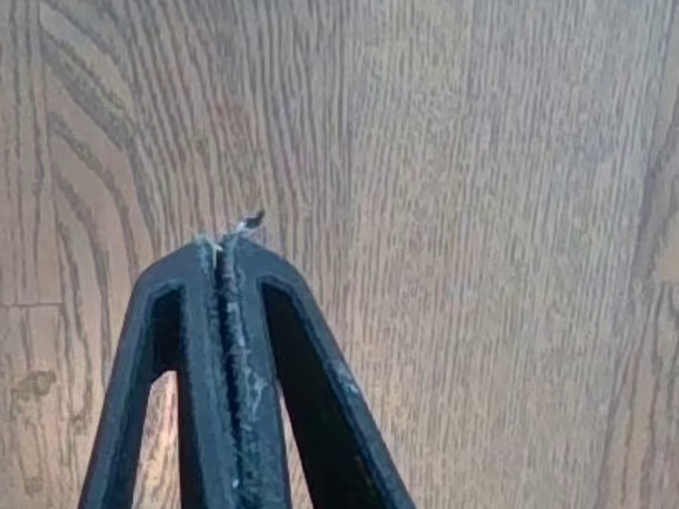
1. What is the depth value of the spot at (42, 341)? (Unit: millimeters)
463
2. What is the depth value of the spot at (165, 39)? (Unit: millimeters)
425
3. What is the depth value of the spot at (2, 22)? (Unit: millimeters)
413
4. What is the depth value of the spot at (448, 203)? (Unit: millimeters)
466
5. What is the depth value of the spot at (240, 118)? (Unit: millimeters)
440
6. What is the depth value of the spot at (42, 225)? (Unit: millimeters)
444
